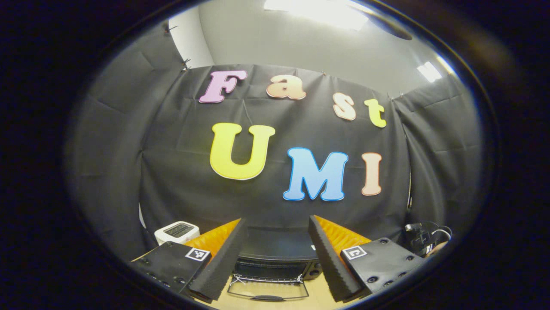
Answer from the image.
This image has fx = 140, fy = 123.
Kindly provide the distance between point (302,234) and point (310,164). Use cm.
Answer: 41.4 cm.
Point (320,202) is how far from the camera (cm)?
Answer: 69.6 cm.
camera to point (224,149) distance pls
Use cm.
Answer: 70.9 cm.
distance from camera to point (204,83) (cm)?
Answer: 81.3 cm.
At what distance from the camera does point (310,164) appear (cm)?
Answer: 72.6 cm.
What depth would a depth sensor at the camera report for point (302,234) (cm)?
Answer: 55.0 cm.
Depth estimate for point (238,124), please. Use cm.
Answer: 76.1 cm.
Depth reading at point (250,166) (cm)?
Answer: 70.3 cm.
